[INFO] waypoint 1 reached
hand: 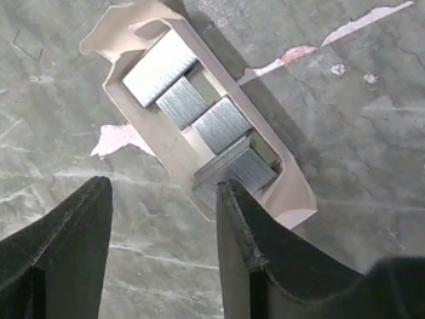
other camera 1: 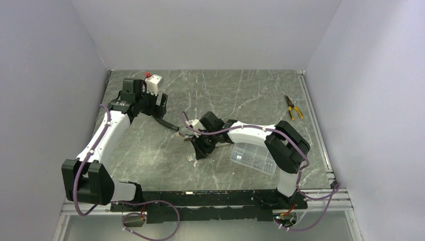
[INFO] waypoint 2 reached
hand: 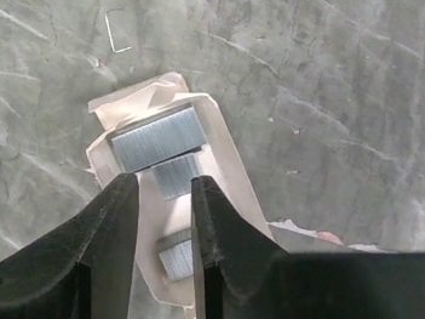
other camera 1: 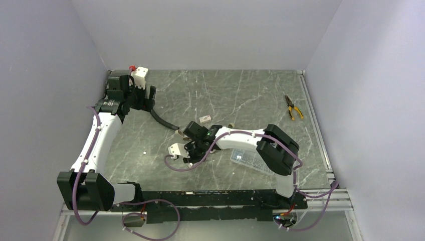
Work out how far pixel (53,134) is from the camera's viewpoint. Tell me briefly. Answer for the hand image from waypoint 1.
About 19.3 centimetres.

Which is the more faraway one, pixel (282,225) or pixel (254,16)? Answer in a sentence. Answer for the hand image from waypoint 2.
It would be pixel (282,225).

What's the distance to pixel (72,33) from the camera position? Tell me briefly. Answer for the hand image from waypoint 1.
Roughly 17.6 centimetres from the viewpoint.

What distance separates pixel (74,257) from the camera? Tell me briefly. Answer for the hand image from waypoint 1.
Maybe 9.7 centimetres.

